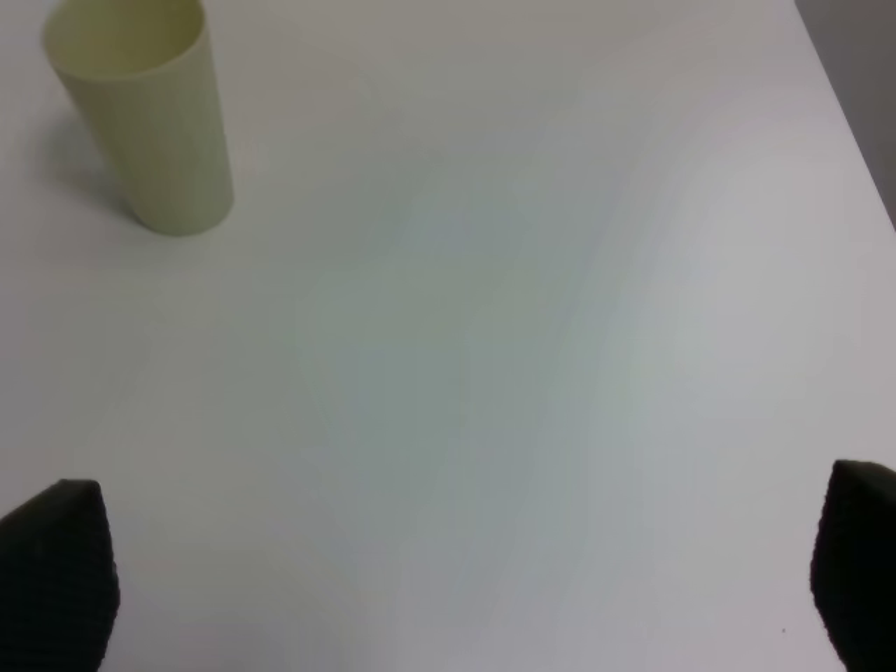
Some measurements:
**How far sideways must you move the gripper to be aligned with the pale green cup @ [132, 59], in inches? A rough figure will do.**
6 in to the left

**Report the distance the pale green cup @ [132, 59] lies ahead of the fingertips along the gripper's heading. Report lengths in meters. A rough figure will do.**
0.36 m

